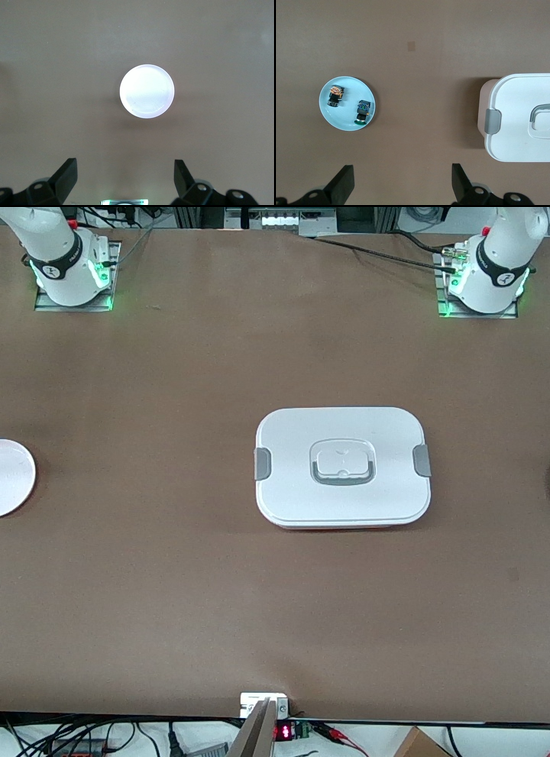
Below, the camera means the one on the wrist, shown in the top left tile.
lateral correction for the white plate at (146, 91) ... right
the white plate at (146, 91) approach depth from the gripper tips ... 42 centimetres
